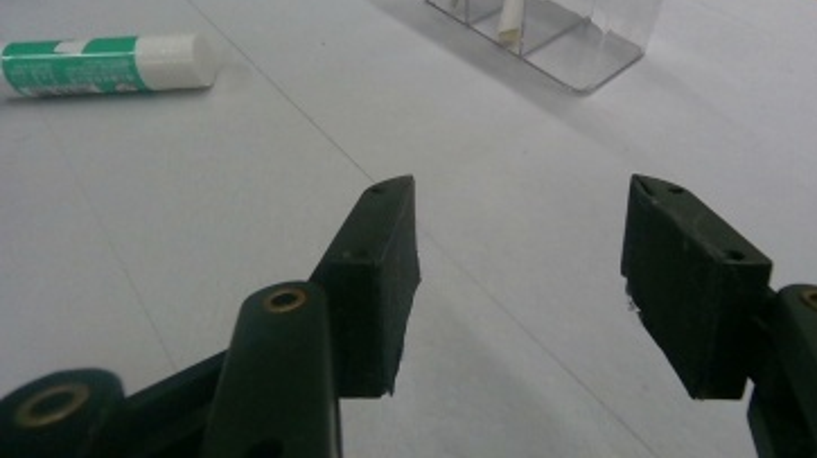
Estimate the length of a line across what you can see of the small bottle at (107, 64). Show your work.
Physical size: about 2.3 cm
Endpoints: (107, 39), (109, 91)
Apparent size = sqrt((109 - 107)^2 + (91 - 39)^2) = 52 px
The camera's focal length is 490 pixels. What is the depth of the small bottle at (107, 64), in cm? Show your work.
Depth = focal length * physical size / apparent size = 490 * 2.3 / 52 = 21.7 cm
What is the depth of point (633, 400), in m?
0.153
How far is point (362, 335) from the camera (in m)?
0.074
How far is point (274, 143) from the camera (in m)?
0.221
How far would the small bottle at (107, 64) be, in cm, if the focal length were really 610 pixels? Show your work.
Depth = focal length * physical size / apparent size = 610 * 2.3 / 52 = 27.0 cm
